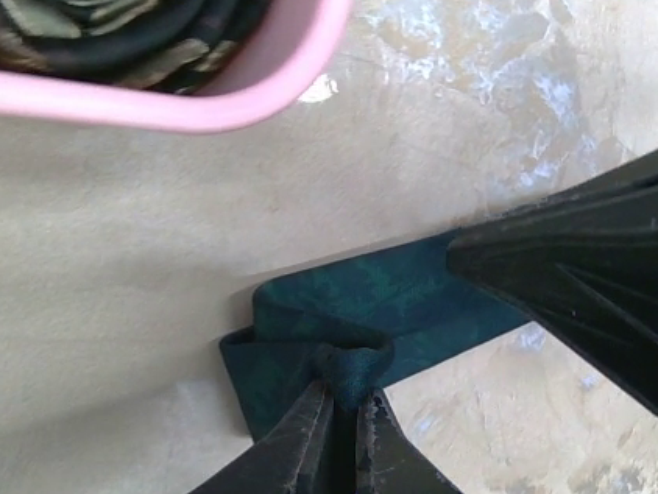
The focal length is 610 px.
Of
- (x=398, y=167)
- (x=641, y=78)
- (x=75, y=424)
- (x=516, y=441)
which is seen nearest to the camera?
(x=75, y=424)

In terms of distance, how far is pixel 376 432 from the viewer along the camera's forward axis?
0.344 ft

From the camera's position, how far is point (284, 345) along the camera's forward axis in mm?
177

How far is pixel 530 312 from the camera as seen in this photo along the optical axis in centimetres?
17.3

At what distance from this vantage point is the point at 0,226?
0.158 metres

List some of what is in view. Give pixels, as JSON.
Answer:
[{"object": "tie", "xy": [357, 299]}]

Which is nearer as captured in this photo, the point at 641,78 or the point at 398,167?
the point at 398,167

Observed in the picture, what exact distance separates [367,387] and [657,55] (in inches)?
9.49

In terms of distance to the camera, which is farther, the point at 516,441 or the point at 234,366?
the point at 516,441

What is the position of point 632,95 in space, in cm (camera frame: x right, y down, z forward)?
(14.0, -7.0, 27.4)

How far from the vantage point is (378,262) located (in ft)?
0.676

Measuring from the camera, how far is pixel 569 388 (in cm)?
26.9

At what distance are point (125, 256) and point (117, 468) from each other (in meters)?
0.061

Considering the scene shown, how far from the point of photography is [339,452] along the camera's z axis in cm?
12.4

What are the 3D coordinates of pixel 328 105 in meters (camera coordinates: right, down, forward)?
(0.000, -0.045, 0.200)

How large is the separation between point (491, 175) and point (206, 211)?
11.4 centimetres

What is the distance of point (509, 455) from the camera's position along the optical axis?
25.2 cm

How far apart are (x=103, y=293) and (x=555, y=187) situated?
0.598 ft
